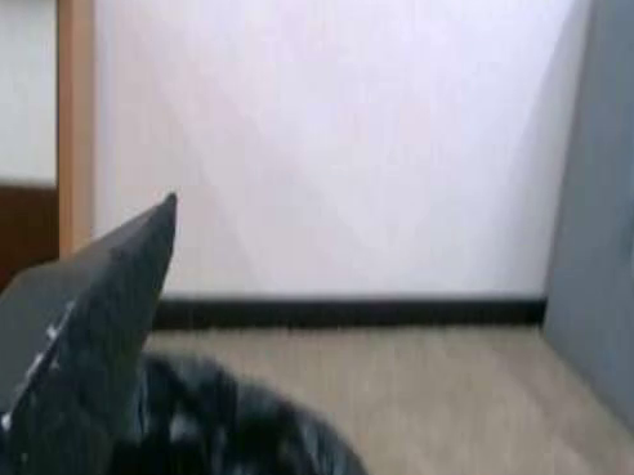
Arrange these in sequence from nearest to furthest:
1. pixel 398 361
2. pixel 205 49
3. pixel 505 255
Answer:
pixel 205 49, pixel 398 361, pixel 505 255

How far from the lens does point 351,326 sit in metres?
1.101

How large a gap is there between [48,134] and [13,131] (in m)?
0.028

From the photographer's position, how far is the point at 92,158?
91.2 centimetres

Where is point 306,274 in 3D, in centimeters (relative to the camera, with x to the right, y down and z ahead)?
(-1.5, 4.7, 106.2)

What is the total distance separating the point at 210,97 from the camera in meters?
0.961

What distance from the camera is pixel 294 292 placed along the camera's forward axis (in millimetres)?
1064

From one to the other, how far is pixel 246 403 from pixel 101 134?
2.130ft

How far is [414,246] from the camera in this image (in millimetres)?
1103

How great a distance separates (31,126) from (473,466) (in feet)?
2.010

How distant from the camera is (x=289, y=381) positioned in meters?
0.949

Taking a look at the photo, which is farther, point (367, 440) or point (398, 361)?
point (398, 361)

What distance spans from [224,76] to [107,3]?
6.93 inches

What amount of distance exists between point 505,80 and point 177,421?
86.3 centimetres

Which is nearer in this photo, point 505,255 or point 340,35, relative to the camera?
point 340,35

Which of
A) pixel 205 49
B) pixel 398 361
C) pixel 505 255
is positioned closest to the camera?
pixel 205 49

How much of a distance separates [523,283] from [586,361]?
175mm

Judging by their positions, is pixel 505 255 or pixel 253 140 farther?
pixel 505 255

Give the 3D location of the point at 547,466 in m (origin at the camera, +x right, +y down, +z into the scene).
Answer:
(0.322, 0.241, 0.858)

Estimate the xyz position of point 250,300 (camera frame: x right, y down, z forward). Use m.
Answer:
(-0.105, 0.078, 1.046)

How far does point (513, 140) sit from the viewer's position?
1.109 metres

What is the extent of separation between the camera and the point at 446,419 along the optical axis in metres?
0.920

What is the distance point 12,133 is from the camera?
1.948ft
